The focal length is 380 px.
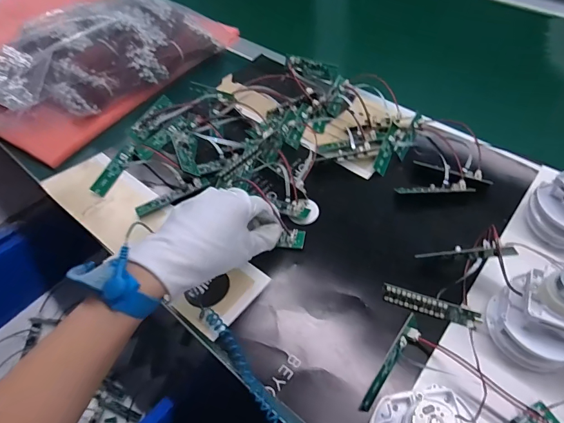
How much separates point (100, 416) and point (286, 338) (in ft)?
1.514

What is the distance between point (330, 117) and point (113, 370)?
544 millimetres

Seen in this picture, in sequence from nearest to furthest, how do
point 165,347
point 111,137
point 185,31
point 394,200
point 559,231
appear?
point 559,231 < point 394,200 < point 111,137 < point 185,31 < point 165,347

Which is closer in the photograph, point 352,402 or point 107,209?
point 352,402

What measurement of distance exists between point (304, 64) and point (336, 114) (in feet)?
0.381

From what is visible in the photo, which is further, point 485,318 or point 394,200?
point 394,200

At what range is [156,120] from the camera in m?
0.517

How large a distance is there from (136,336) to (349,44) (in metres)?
1.045

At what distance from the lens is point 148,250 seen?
0.946 feet

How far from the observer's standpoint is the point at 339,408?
0.289m

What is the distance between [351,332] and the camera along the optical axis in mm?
326

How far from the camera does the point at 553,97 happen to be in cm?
162.5

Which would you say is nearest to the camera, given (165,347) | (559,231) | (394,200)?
(559,231)

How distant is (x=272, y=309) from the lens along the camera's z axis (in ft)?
1.123

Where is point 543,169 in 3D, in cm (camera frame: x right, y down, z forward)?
(30.1, -4.9, 41.4)

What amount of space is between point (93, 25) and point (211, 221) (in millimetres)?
388

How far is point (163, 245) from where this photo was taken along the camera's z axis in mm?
295

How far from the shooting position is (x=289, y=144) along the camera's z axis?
1.551 ft

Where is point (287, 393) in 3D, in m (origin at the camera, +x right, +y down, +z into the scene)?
(0.005, 0.143, 0.301)

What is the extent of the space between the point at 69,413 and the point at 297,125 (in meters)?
0.368

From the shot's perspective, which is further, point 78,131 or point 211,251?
point 78,131

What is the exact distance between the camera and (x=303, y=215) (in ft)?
1.323

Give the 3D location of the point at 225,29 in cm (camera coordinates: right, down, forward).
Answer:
(-9.2, -30.1, 64.2)
